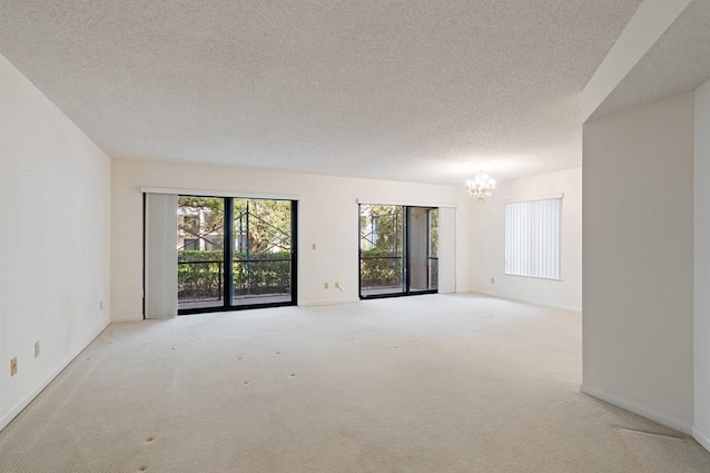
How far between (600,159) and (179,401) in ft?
11.9

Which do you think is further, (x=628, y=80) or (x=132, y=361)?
(x=132, y=361)

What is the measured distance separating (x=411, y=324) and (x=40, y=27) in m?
4.60

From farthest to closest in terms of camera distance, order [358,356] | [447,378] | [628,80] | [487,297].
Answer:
1. [487,297]
2. [358,356]
3. [447,378]
4. [628,80]

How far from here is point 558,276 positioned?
20.3 ft

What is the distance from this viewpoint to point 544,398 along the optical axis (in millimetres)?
2705

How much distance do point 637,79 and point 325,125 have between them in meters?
2.50

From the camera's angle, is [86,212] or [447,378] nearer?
[447,378]

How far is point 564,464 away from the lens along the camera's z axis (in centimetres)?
192

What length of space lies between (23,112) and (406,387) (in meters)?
3.52

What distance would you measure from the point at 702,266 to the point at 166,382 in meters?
3.85

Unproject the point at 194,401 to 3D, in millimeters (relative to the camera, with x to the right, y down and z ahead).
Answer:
(-1184, 1213, 2665)

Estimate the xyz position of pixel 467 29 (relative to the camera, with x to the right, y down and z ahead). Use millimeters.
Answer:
(613, -1123, 1960)

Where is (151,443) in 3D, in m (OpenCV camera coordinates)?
(-1.19, 1.21, 2.11)

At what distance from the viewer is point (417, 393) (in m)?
2.79

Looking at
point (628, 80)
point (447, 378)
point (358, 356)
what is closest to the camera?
point (628, 80)

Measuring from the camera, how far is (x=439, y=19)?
73.5 inches

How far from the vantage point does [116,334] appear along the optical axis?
447 cm

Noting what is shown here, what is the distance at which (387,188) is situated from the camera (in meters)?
7.17

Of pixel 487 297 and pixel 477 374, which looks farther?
pixel 487 297

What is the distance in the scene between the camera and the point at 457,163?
539 centimetres

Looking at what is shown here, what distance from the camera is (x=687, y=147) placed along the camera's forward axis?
2228 millimetres

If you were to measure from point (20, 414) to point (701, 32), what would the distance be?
14.5 feet
